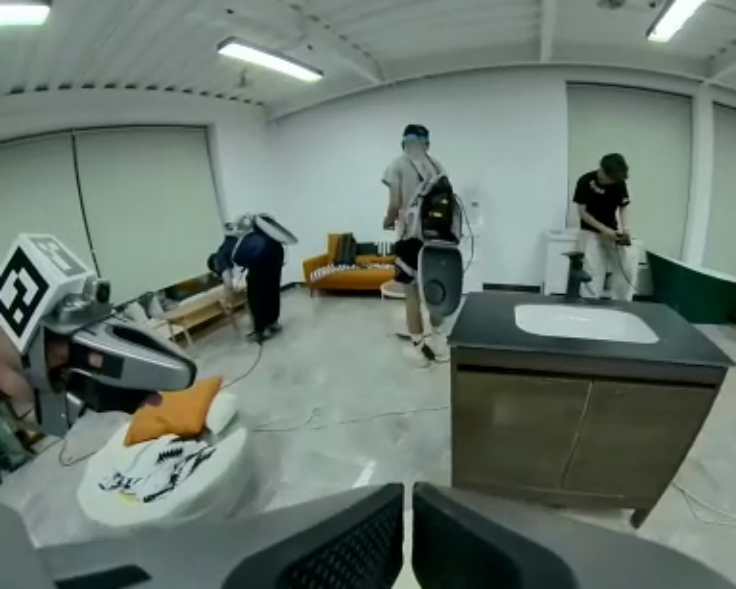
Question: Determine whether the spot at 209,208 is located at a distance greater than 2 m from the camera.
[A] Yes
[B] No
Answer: A

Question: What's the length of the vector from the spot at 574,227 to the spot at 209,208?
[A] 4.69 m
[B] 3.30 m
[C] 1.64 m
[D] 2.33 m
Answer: A

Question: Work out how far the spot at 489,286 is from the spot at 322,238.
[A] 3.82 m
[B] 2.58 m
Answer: B

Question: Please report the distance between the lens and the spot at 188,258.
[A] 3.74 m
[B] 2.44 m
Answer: A

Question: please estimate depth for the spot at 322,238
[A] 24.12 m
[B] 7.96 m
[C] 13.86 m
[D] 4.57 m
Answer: D

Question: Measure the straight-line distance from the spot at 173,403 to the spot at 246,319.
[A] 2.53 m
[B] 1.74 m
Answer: A

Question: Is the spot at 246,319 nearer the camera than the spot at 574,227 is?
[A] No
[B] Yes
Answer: A

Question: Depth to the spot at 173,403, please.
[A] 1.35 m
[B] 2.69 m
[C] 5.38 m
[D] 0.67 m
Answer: A

